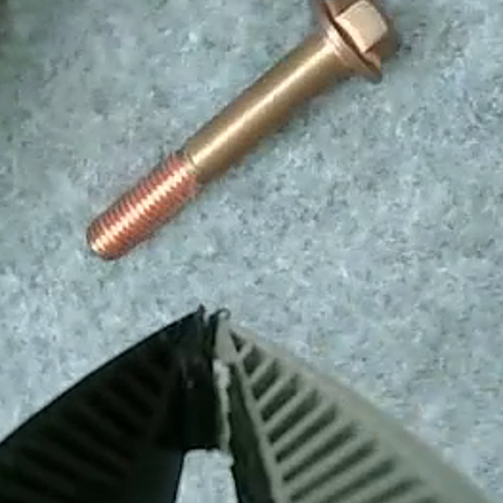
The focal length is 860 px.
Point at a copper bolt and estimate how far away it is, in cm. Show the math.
Position in the image: (241, 121)
Edges: (116, 197), (383, 11)
Apparent span = sqrt((383 - 116)**2 + (197 - 11)**2) = 325 px
True span ~ 6.6 cm
Distance = focal length * true span / apparent span = 860 * 6.6 / 325 = 17.5 cm
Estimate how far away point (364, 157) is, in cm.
18.2
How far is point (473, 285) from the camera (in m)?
0.201
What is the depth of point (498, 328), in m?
0.208
